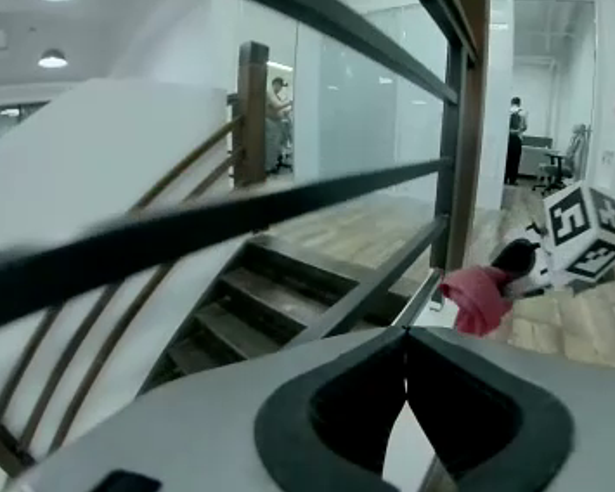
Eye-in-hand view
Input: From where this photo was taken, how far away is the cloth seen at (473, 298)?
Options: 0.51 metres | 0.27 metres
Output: 0.27 metres
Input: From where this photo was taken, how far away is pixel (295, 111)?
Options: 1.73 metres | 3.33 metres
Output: 3.33 metres
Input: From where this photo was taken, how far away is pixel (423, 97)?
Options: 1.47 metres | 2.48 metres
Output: 2.48 metres
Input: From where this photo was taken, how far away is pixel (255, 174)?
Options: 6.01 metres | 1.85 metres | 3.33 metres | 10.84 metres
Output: 1.85 metres
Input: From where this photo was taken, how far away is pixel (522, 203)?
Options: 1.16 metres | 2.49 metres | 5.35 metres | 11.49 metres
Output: 2.49 metres
